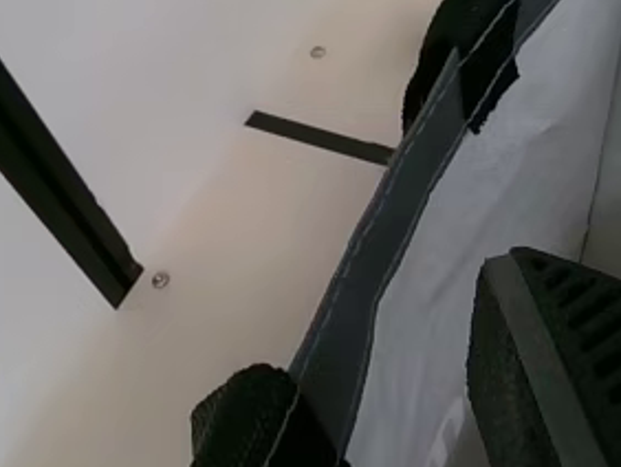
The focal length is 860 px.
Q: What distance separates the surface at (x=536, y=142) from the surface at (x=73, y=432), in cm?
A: 44.1 cm
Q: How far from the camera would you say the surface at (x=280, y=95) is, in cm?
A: 73.1 cm
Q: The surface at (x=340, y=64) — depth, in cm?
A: 73.7 cm
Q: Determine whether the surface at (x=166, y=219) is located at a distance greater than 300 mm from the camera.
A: yep
